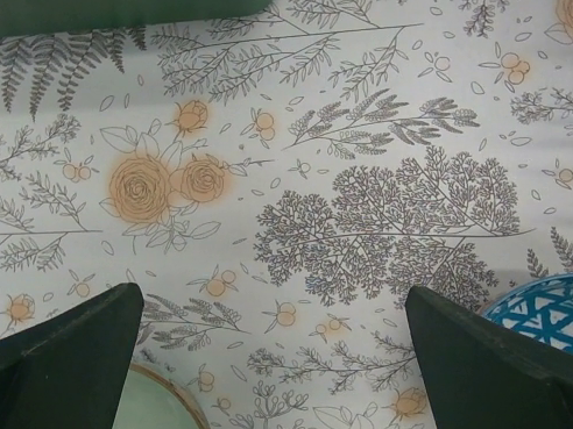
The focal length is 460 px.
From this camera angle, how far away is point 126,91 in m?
0.285

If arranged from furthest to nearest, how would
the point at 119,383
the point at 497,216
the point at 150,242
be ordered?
the point at 150,242
the point at 497,216
the point at 119,383

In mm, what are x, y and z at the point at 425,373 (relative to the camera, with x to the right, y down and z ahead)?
(41, 47, 132)

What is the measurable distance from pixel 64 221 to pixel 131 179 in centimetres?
5.4

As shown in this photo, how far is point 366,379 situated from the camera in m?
0.279

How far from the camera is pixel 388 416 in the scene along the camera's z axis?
0.278m

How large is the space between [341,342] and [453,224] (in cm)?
9.7

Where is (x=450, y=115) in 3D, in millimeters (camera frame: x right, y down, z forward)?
(94, -57, 267)

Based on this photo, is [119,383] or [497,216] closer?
[119,383]

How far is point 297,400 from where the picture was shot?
284 mm

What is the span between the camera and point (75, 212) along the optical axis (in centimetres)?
29.2

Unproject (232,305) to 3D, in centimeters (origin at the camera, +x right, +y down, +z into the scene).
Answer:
(-3.4, 5.7, 28.5)

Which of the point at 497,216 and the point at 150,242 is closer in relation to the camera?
the point at 497,216

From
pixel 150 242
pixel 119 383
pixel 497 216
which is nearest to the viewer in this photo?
pixel 119 383

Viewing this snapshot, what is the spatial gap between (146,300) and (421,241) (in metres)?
0.176

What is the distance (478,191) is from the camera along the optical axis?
0.876ft

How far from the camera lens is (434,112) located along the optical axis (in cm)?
26.7

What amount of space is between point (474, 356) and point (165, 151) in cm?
22.9

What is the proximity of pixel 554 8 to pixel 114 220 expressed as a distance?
28.5cm

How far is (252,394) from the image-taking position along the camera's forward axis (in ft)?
0.940

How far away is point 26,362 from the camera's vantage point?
0.266 feet

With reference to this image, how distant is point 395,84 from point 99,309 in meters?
0.214
